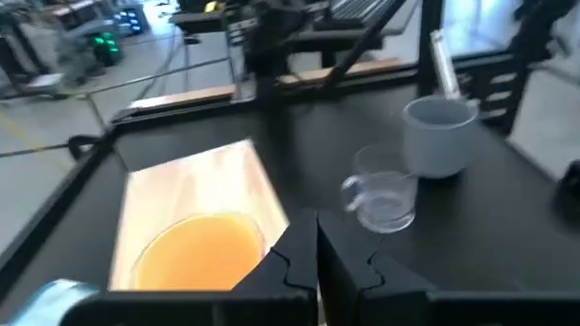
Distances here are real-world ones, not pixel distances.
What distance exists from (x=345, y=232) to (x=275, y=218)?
29.6 cm

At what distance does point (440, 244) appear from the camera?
368mm

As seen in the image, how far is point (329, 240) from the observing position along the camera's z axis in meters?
0.081

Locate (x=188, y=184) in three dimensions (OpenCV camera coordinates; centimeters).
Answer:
(-14.6, 3.1, 45.7)

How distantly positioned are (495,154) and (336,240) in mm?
504

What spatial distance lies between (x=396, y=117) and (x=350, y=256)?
58.7 cm

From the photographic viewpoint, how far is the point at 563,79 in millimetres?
2569

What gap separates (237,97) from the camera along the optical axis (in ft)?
2.529

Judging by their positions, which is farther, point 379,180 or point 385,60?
point 385,60

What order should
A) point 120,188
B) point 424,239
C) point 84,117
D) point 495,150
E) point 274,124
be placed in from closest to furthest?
point 424,239, point 495,150, point 120,188, point 274,124, point 84,117

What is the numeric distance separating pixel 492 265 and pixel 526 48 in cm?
62.9

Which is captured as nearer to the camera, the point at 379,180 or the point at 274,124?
the point at 379,180

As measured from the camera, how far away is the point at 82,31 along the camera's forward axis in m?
4.312

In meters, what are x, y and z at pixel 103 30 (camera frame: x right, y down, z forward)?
(-2.643, -1.882, 4.525)

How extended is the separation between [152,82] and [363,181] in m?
3.688

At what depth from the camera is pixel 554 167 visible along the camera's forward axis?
5.784 feet

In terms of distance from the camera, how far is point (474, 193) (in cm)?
42.6

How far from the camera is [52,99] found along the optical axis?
3.786 m

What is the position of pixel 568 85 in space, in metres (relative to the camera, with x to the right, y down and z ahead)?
(2.126, -0.587, 2.471)

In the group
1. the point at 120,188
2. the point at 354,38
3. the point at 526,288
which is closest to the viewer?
the point at 526,288

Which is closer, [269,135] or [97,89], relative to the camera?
[269,135]

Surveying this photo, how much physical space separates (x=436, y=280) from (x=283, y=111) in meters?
0.470

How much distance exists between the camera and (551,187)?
415 mm
